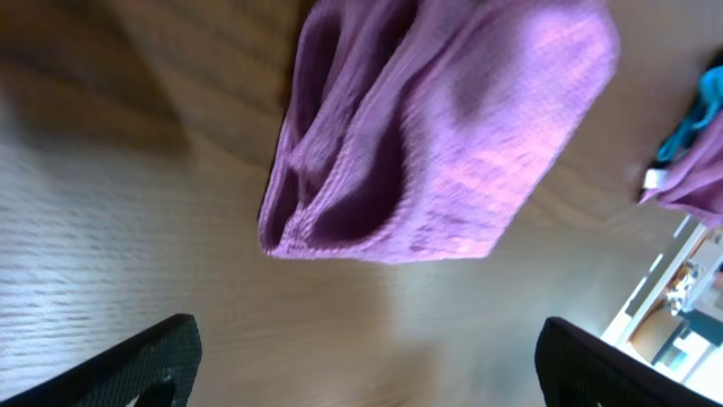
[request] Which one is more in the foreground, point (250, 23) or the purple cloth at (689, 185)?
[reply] point (250, 23)
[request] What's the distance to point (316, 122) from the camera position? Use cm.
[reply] 11.5 centimetres
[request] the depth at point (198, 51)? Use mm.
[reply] 107 millimetres
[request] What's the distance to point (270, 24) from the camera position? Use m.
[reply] 0.115 metres
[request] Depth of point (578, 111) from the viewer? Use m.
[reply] 0.157 metres
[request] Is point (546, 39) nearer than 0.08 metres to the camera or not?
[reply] no
